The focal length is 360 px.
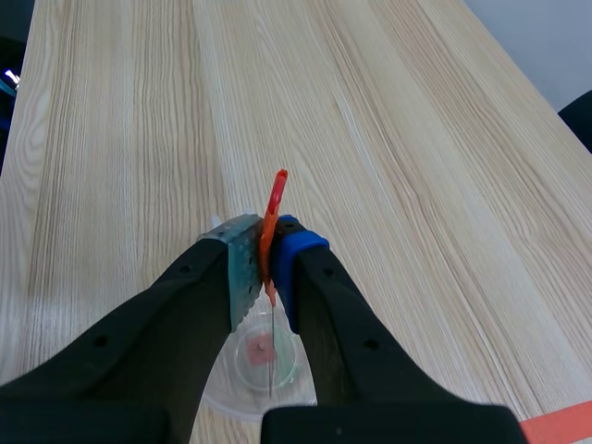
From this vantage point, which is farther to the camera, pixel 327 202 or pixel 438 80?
pixel 438 80

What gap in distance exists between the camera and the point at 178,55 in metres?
0.433

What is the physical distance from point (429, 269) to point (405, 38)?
0.329m

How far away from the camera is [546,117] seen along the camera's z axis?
1.352ft

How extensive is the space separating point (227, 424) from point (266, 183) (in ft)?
0.662

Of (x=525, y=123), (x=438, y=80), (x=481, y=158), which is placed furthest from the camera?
(x=438, y=80)

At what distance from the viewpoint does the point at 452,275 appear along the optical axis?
307 millimetres

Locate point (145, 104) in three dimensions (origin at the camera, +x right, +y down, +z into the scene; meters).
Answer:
(-0.169, -0.125, 0.390)

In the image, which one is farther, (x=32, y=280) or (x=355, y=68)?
(x=355, y=68)

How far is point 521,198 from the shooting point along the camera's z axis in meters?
0.352

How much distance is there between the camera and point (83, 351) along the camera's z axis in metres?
0.061

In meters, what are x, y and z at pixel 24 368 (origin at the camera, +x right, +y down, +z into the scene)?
(-0.196, 0.105, 0.253)

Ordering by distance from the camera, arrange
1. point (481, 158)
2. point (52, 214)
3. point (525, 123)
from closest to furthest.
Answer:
point (52, 214) < point (481, 158) < point (525, 123)

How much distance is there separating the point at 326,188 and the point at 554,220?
0.719ft

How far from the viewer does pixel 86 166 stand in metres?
0.344

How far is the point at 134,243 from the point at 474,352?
11.34 inches

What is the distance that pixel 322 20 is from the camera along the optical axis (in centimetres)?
48.4

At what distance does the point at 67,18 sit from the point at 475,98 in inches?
20.51

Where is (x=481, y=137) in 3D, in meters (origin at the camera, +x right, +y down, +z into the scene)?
(0.196, -0.090, 0.391)

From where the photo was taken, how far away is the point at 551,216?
1.123ft

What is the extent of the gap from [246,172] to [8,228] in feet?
0.690

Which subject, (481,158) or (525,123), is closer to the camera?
(481,158)

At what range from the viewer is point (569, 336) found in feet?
0.934
